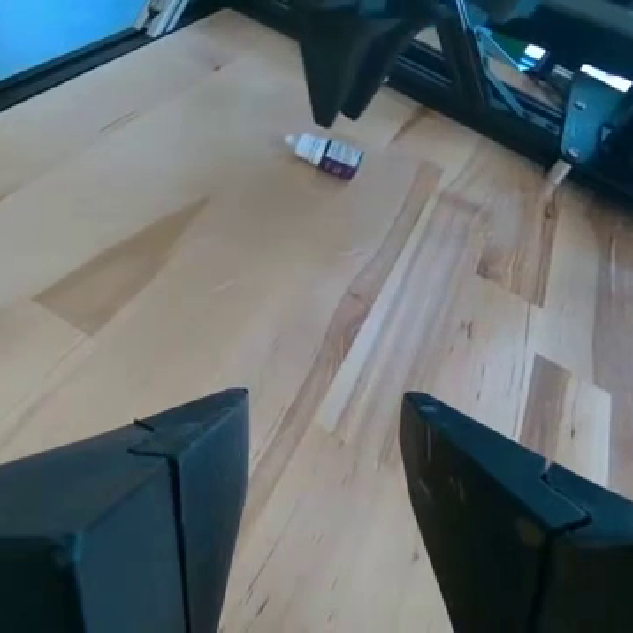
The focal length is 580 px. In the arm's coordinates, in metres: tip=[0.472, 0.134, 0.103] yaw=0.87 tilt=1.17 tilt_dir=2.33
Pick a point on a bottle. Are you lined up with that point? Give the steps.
Bottle: at (335, 156)
Going straight down, the gripper lands at: (224, 603)
Gap right in the picture ≈ 0.049 m
Gap up in the picture ≈ 0.263 m
Picture right, in the arm's axes = (cos(yaw), sin(yaw)) = (cos(0.87), sin(0.87)) = (0.645, 0.764)
Picture up, in the arm's axes = (-sin(yaw), cos(yaw)) = (-0.764, 0.645)
Move = gap right × picture right + gap up × picture up = 0.049 × (0.645, 0.764) + 0.263 × (-0.764, 0.645) = (-0.169, 0.207) m
Goal = tip + move = (0.472, 0.134) + (-0.169, 0.207) = (0.303, 0.341) m
Distance to move = √((-0.169)² + 0.207²) = 0.267 m
Lined up (within 0.02 m)? 0.267 ≥ 0.02, so no
